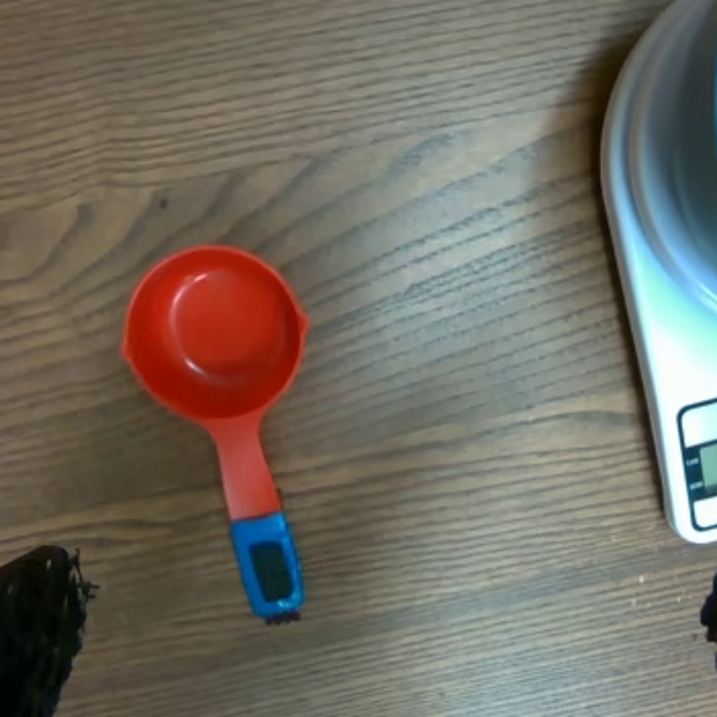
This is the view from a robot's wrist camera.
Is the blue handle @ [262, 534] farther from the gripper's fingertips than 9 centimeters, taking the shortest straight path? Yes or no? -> Yes.
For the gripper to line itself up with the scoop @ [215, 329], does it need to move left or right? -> Left.
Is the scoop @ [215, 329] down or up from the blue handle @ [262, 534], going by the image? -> Up.
